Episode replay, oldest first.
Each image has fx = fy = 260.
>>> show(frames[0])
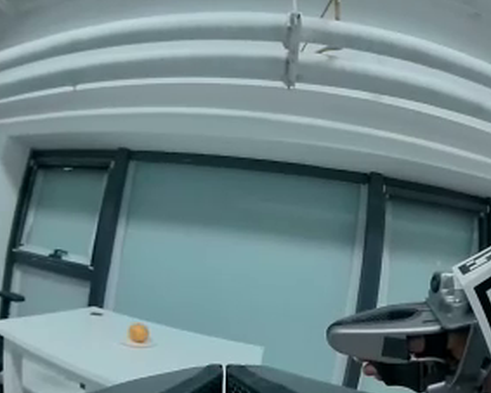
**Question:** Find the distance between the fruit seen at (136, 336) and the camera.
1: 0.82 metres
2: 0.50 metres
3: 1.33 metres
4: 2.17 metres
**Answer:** 1

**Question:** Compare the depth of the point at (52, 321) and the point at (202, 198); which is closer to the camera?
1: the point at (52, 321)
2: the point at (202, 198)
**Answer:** 1

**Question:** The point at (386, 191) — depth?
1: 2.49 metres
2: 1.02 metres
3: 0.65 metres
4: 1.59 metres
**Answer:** 4

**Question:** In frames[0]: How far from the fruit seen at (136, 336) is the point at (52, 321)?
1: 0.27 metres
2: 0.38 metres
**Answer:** 2

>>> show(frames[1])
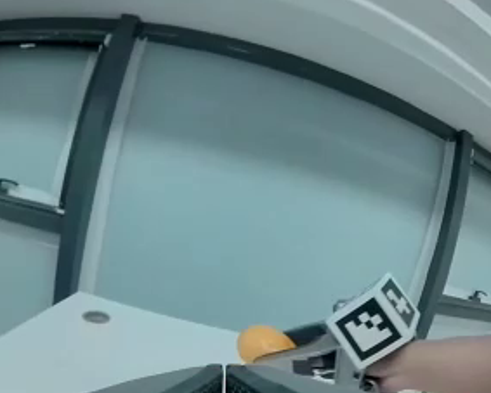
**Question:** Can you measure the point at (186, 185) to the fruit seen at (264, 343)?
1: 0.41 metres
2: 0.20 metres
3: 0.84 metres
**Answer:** 3

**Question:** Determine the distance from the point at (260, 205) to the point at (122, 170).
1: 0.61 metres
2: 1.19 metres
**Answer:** 1

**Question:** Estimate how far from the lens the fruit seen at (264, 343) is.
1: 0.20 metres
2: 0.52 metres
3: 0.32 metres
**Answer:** 3

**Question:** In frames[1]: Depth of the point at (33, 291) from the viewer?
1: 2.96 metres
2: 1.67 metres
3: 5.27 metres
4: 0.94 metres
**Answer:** 4

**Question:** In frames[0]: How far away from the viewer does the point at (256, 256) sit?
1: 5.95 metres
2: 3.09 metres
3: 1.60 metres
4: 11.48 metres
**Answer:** 3

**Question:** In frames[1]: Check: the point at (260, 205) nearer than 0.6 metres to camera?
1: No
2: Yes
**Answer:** 1

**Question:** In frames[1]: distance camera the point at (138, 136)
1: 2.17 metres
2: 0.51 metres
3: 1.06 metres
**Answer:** 3

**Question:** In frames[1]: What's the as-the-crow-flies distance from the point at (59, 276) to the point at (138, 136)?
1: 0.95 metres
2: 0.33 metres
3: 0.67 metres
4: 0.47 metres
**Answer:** 3

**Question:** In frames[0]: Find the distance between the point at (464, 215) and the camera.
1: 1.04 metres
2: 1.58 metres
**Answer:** 2

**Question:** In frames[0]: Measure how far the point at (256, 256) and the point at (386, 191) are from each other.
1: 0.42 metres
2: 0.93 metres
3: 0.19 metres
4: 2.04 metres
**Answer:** 2

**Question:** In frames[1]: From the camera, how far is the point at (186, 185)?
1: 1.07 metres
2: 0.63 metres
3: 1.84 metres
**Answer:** 1

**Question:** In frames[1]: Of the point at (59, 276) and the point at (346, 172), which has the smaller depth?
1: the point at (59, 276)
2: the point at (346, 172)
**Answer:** 1

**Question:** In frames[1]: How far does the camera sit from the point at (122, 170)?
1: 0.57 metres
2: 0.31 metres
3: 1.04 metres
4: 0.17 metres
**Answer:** 3

